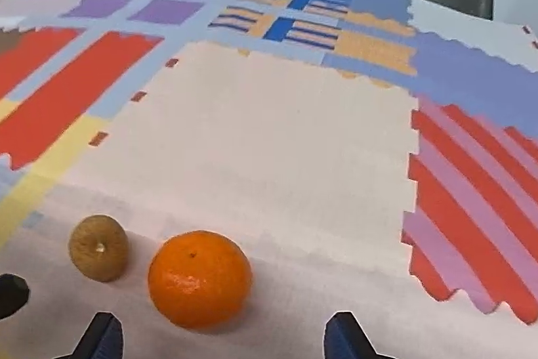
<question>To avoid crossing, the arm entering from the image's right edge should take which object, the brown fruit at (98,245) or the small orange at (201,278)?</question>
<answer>the small orange</answer>
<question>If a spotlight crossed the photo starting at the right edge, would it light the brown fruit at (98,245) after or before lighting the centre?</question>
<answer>after</answer>
